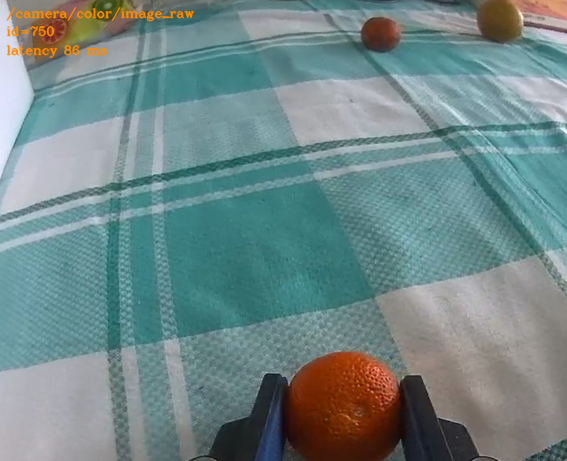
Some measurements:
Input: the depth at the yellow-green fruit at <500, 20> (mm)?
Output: Approx. 325 millimetres
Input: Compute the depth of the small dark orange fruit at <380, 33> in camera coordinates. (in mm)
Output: Approx. 297 millimetres
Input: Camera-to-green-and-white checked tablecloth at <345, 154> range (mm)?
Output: Approx. 209 millimetres
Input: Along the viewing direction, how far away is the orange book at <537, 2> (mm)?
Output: Approx. 422 millimetres
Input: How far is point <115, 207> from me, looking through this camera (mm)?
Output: Approx. 191 millimetres
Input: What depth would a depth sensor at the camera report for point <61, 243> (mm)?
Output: Approx. 177 millimetres
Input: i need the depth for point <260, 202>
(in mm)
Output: Approx. 186 millimetres
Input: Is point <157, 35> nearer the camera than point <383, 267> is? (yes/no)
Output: No
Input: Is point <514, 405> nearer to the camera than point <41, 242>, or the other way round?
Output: Point <514, 405>
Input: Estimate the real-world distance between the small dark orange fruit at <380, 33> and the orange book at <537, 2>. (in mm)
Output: Approx. 320 millimetres
